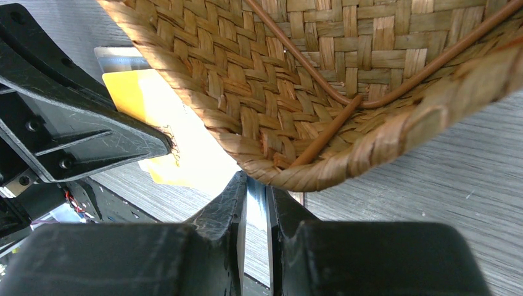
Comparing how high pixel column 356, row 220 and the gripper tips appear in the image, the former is lower.
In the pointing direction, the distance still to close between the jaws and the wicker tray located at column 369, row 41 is 0.6 cm.
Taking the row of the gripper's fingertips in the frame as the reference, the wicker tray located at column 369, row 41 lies above it.
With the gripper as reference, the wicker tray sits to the right.
